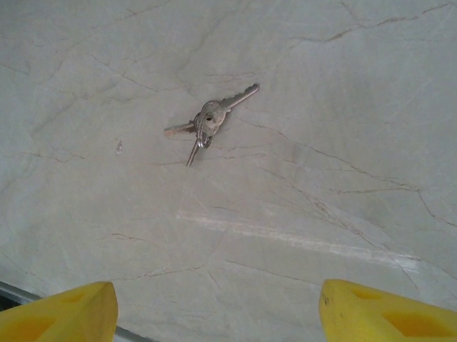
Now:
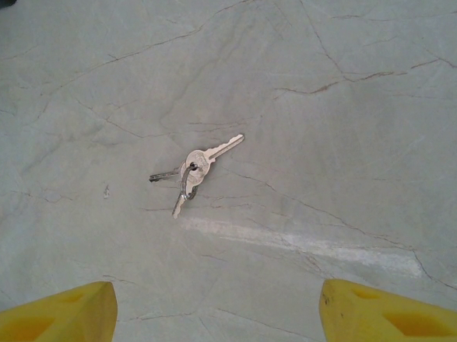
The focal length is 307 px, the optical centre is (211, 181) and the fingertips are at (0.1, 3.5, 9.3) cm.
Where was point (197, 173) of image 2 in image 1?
[212, 124]
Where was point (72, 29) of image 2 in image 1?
out of view
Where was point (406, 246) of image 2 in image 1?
[412, 187]
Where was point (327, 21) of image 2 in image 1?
out of view
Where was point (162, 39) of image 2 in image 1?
out of view
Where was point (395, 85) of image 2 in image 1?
[406, 30]
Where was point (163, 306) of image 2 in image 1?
[171, 261]
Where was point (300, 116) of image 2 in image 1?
[314, 64]
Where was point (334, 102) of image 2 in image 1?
[348, 49]
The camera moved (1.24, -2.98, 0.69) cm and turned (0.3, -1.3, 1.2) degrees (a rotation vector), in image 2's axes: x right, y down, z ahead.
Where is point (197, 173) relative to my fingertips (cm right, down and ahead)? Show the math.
Same point in image 1: (212, 124)
Lens distortion: small
With the camera's turn undone = (212, 124) rotated by (-0.3, 1.3, -1.2) degrees = (218, 126)
Parallax in y = 126 - 173 = -47 px
Pixels from centre = 126 - 181 = -55 px
Depth = (focal length · move down - pixels from centre · move ahead) / parallax = (307 · (-2.98) - (-55) · 0.69) / (-47) = (-914.86 - (-37.95)) / (-47) = -876.91 / (-47) = 18.7 cm
Right of the camera = (x - centre x) · depth / focal length = (197 - 211) · 18.7 / 307 = -0.9 cm
Down from the camera = (y - centre y) · depth / focal length = (173 - 181) · 18.7 / 307 = -0.5 cm
From the fingertips = (right, down, depth) - fingertips = (-0.9, -0.5, 18.7) - (0.1, 3.5, 9.3) = (-1.0, -4.0, 9.4) cm
Between the fingers? no
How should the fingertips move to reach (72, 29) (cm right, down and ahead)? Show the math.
Same point in image 1: out of view, so can't triangulate
Depth ≈ 19.9 cm
Right of the camera ≈ -9.1 cm
Down from the camera ≈ -10.0 cm
From the fingertips = (right, down, depth) - fingertips = (-9.1, -10.0, 19.9) - (0.1, 3.5, 9.3) = (-9.2, -13.5, 10.6) cm
Between the fingers? no
